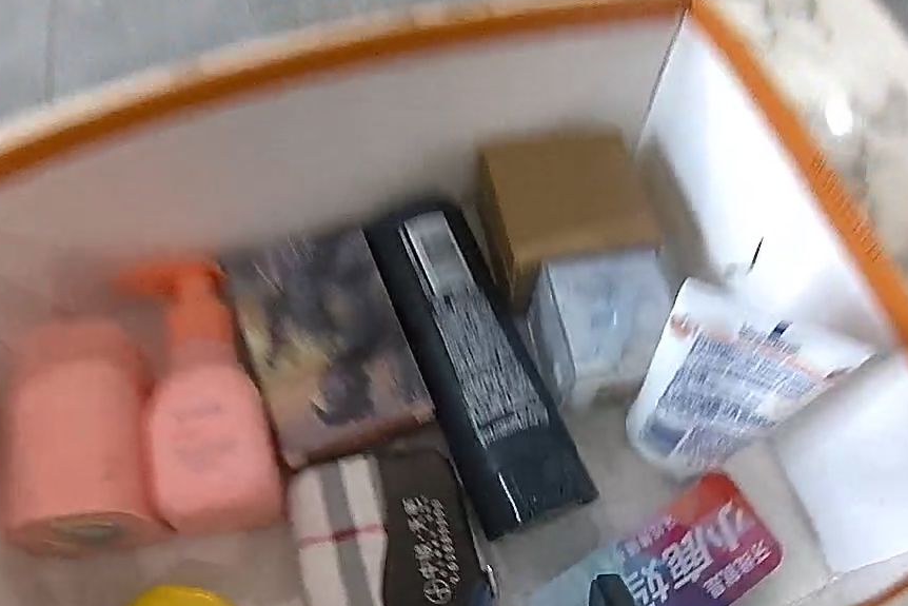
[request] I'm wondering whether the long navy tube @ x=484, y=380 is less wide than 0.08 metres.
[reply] Yes.
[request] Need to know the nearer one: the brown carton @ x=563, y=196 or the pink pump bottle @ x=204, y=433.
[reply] The pink pump bottle, it seems.
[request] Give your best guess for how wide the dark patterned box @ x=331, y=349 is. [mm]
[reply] Just about 50 millimetres.
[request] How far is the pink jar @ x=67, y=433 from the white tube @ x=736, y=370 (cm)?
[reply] ~19.0 centimetres
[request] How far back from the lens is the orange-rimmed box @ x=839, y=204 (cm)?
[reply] The orange-rimmed box @ x=839, y=204 sits about 20.7 centimetres away.
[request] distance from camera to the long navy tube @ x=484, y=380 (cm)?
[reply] It's roughly 23.4 centimetres from the lens.
